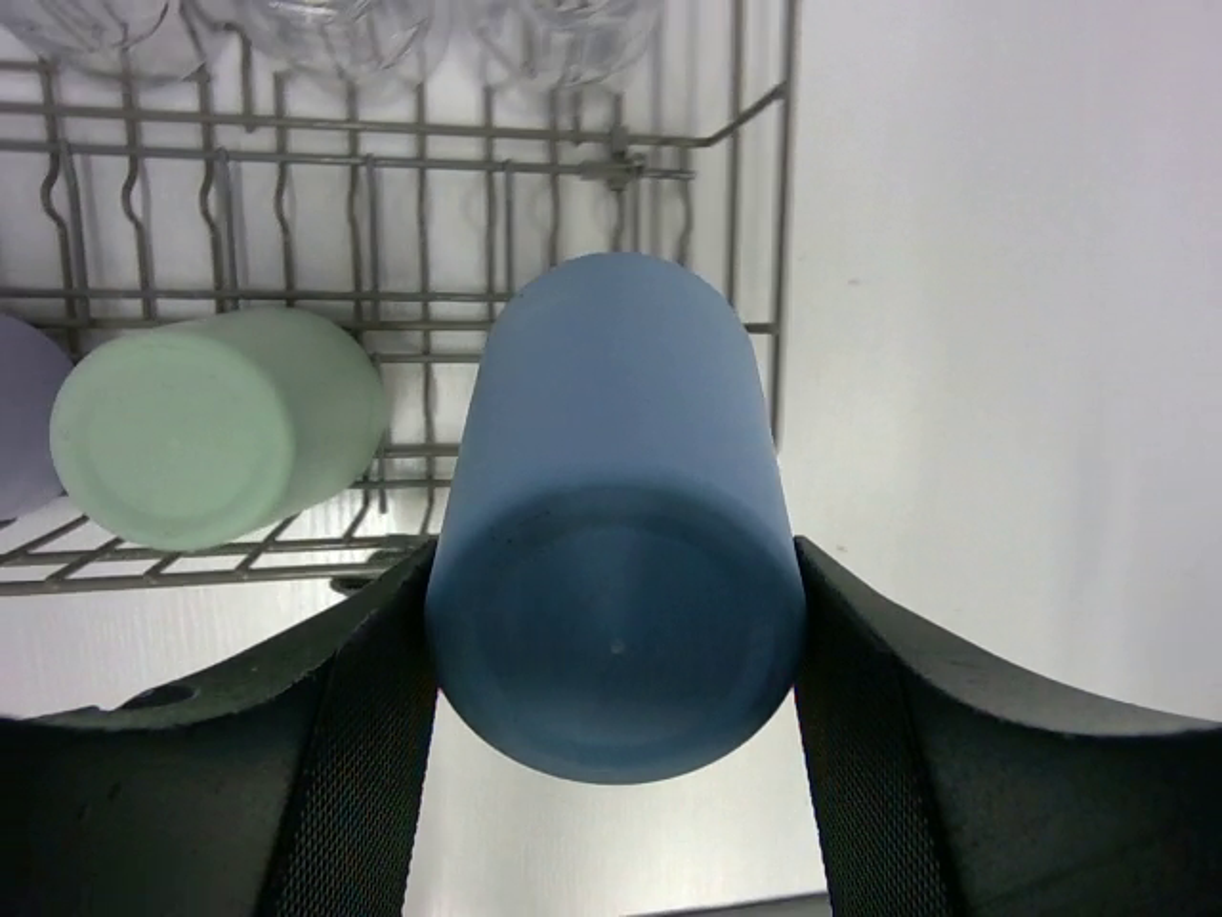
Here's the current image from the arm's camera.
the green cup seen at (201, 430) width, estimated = 6.0 cm.
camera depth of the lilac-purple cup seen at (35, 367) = 28.0 cm.
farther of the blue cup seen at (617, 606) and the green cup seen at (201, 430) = The green cup.
